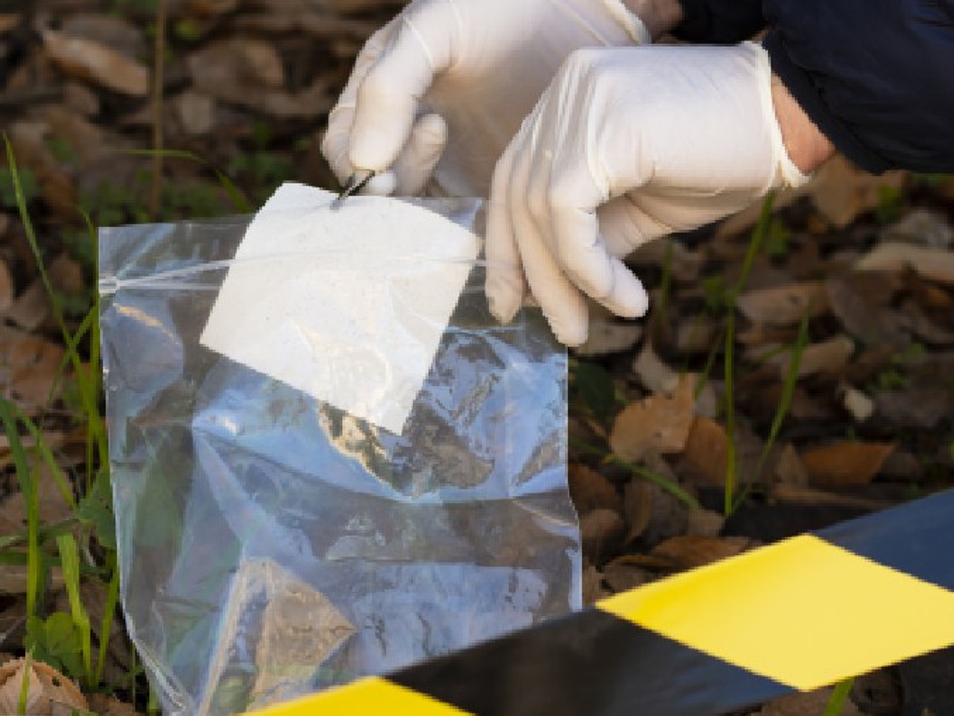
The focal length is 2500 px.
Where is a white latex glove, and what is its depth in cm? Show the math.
Position in the image: (626, 171)
Opposite edges: (486, 289), (764, 57)
Size in pixels = √((764 - 486)² + (289 - 57)²) = 362 px
True size ≈ 14.1 cm
Distance from the camera = focal length × true size / size in pixels = 2500 × 14.1 / 362 = 97.4 cm
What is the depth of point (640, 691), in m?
0.778
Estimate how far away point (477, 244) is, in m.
0.983
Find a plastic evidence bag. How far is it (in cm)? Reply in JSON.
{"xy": [326, 502], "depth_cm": 96.8}
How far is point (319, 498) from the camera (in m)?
0.968
